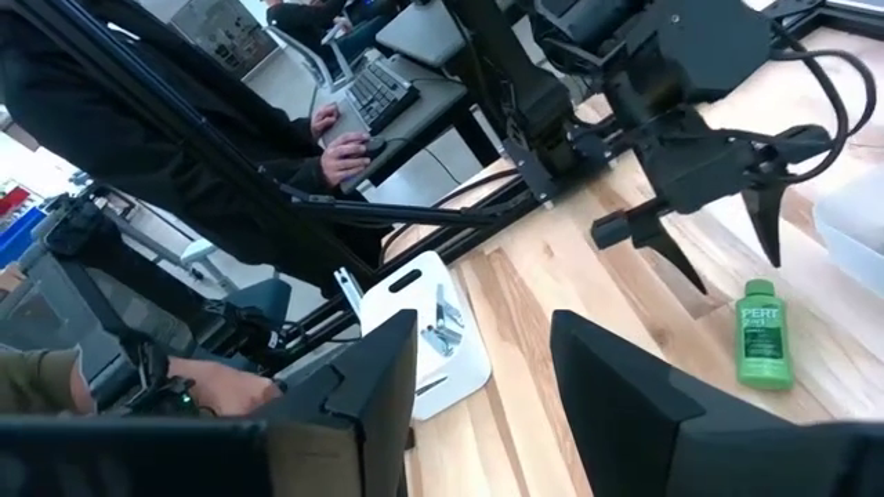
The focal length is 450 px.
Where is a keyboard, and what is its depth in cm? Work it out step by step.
Position in the image: (381, 95)
Opposite edges: (358, 112), (400, 76)
Span in pixels = √((400 − 358)² + (112 − 76)²) = 55 px
True span ≈ 14.7 cm
Depth = focal length × true span ÷ span in pixels = 450 × 14.7 ÷ 55 = 120.3 cm
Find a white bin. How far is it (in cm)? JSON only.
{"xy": [848, 213], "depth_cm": 40.3}
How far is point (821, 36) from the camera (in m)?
0.58
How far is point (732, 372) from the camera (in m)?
0.40
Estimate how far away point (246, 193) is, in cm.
59.7
